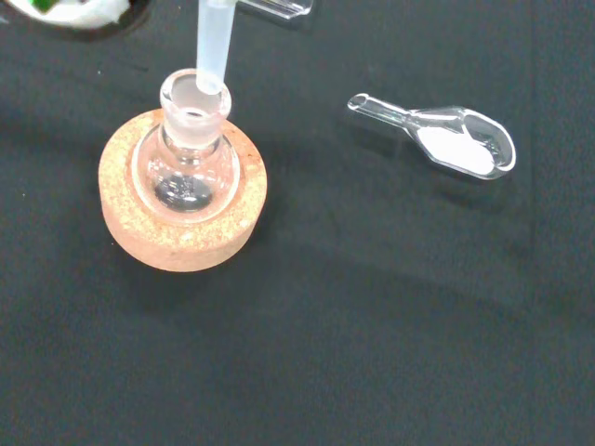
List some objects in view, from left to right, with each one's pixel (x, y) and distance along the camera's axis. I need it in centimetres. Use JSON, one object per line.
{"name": "clear glass piece", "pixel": [184, 170], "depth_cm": 25.1}
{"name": "white powder", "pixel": [460, 150], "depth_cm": 35.0}
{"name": "clear glass piece", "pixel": [467, 141], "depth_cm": 35.0}

